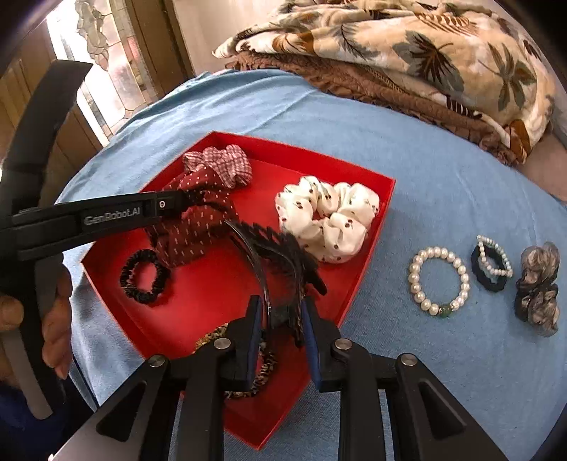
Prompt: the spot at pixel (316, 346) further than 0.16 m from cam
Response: no

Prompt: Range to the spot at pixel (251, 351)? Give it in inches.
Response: 3.0 in

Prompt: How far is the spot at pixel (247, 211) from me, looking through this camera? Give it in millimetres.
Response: 210 mm

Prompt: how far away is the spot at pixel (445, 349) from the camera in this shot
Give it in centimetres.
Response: 12.2 cm

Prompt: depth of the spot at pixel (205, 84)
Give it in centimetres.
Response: 43.2 cm

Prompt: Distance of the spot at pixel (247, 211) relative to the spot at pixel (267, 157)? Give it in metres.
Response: 0.077 m

